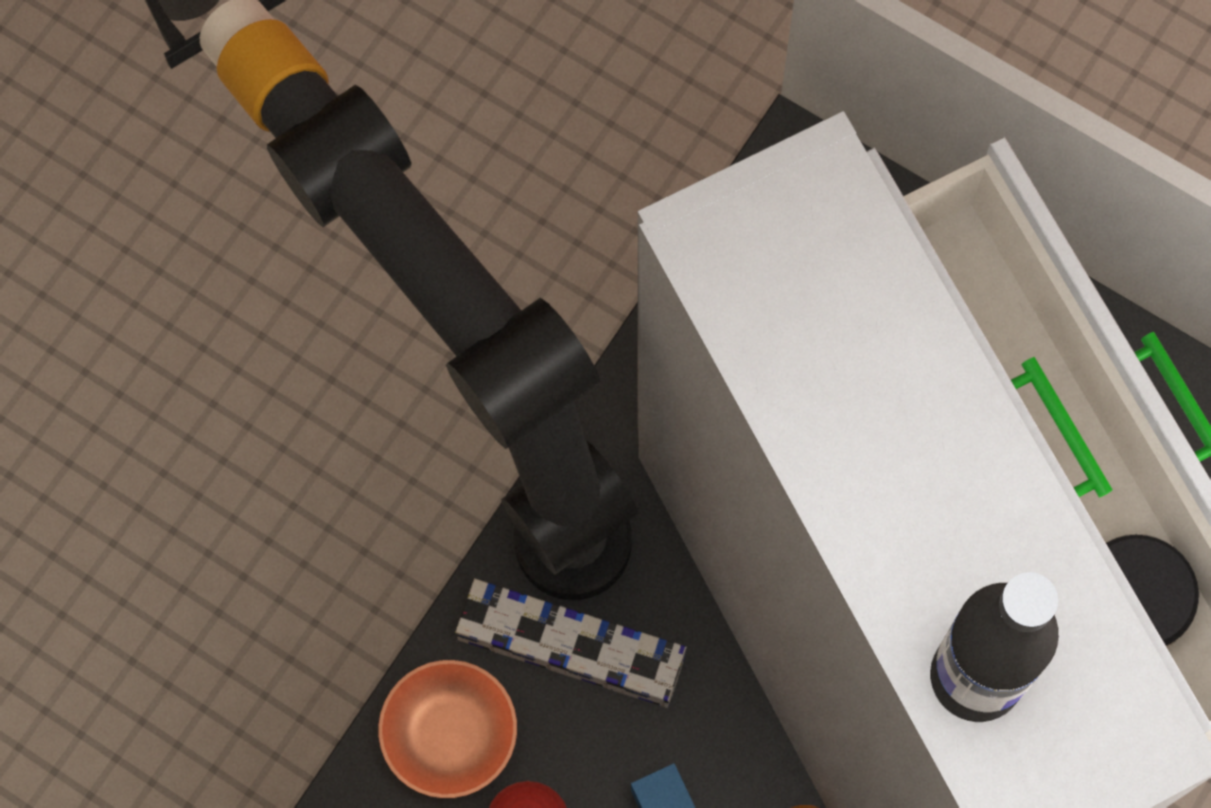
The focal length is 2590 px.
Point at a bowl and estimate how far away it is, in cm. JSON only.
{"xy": [447, 728], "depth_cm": 222.9}
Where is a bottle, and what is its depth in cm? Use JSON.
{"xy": [996, 647], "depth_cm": 147.3}
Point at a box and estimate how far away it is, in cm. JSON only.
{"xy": [570, 642], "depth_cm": 221.4}
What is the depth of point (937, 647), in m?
1.646
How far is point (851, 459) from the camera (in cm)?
168.1
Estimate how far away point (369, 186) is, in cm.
198.1
